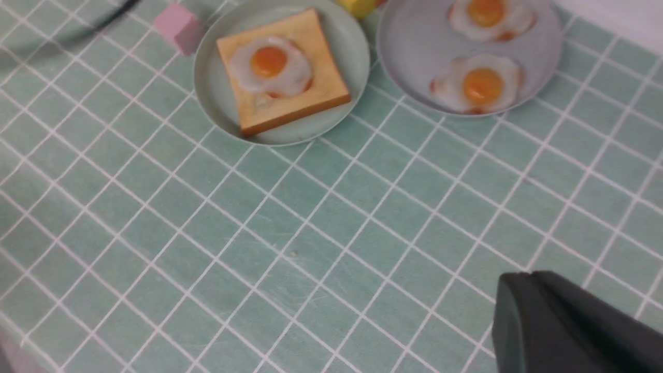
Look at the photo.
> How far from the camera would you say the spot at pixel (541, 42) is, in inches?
Roughly 19.4 inches.
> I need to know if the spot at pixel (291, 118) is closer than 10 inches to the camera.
No.
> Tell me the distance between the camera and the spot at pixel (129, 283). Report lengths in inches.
Roughly 17.9 inches.
